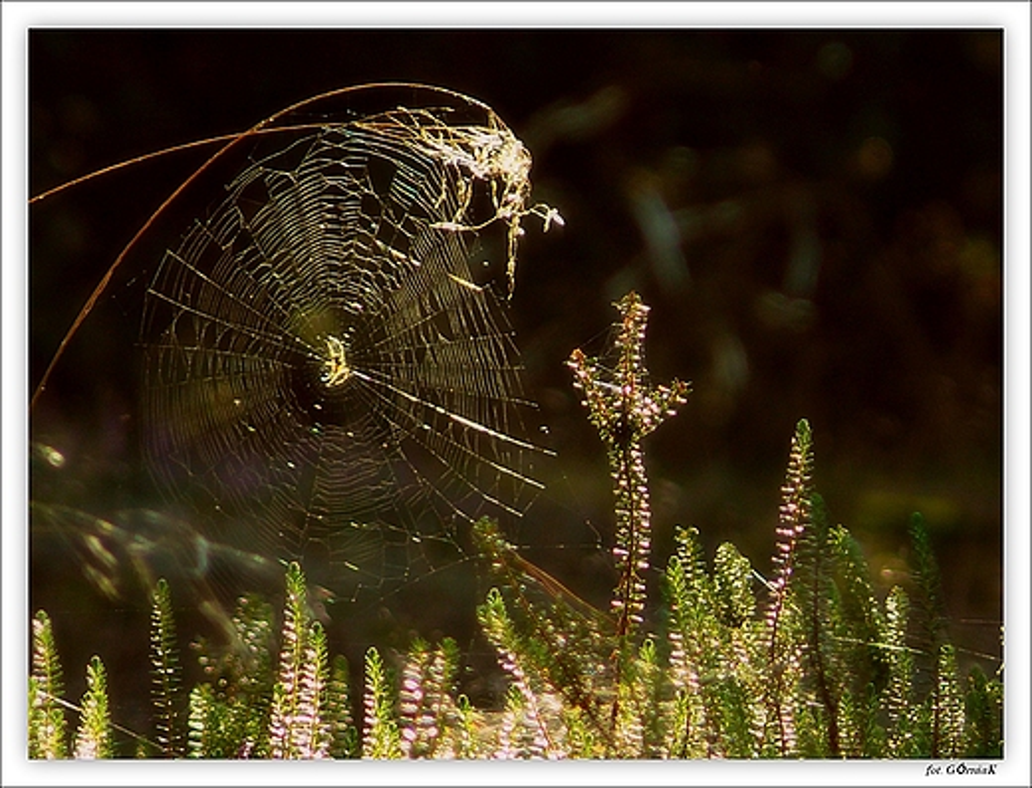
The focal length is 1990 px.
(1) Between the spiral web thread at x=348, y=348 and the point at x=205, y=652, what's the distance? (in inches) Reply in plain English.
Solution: I'd say 6.5 inches.
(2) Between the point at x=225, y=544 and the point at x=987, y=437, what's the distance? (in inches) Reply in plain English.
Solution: I'd say 15.0 inches.
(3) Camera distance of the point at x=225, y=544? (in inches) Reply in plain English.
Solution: Looks like 39.0 inches.
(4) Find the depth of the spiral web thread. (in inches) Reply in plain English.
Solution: That's 38.1 inches.
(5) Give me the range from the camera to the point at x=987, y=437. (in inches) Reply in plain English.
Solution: It's roughly 38.4 inches from the lens.
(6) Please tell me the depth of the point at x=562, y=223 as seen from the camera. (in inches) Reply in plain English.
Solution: It's roughly 38.6 inches from the lens.
